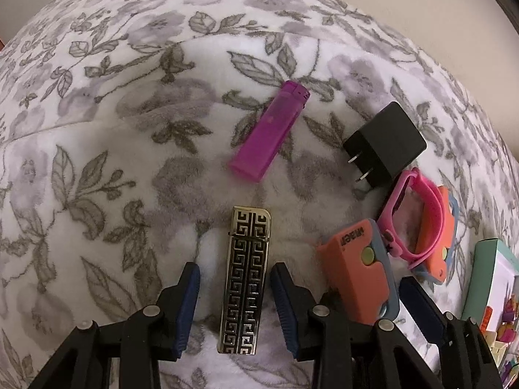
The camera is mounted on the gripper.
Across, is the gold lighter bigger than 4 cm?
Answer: No
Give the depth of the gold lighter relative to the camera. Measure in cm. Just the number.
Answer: 11.0
